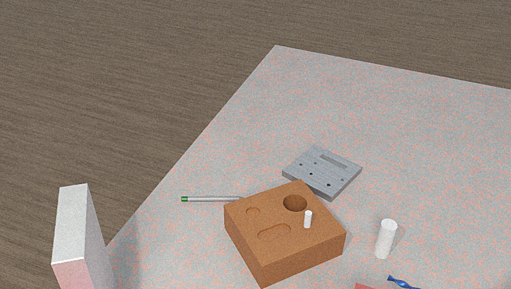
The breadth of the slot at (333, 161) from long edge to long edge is 0.01 m.
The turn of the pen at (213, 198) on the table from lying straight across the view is 1 degree.
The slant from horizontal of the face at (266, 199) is 0 degrees.
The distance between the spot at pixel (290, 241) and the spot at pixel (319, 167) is 0.18 m.
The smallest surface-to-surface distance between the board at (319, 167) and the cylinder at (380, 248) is 0.09 m.
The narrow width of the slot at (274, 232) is 0.02 m.
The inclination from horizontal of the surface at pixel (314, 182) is 0 degrees.
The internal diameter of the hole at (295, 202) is 0.03 m.
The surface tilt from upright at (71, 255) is 89 degrees.
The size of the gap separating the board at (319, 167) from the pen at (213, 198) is 0.07 m.
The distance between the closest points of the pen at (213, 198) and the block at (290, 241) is 0.03 m.
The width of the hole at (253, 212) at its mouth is 0.02 m.
